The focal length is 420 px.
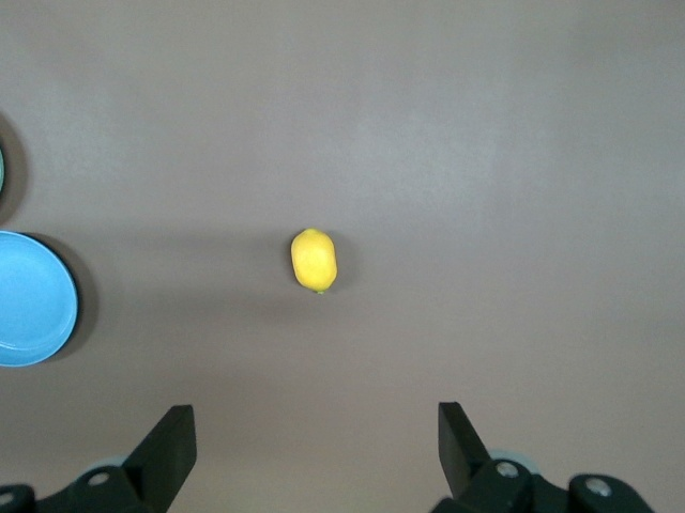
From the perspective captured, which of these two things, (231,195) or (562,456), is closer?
(231,195)

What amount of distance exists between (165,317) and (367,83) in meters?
0.440

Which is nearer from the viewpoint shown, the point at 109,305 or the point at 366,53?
the point at 366,53

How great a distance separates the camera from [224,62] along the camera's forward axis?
55.2 centimetres

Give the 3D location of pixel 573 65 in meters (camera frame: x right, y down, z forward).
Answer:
(0.305, -0.258, 0.548)

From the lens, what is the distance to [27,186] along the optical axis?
1.898 feet

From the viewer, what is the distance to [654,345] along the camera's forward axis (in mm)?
608

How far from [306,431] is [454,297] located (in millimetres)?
303

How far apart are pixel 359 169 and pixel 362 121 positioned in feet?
0.212

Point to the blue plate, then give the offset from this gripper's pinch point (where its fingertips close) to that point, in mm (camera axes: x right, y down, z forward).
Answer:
(32,299), offset (-442, 1, 430)

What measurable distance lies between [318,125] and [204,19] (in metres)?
0.202

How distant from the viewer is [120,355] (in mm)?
617

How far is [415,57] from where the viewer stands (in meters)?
0.549

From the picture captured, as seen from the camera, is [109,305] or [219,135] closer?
[219,135]

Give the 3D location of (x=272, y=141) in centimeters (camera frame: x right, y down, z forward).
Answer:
(-10.0, -16.0, 56.7)

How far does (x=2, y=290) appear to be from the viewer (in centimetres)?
59.3

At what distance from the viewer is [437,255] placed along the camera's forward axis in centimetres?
59.0

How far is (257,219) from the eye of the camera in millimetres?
585
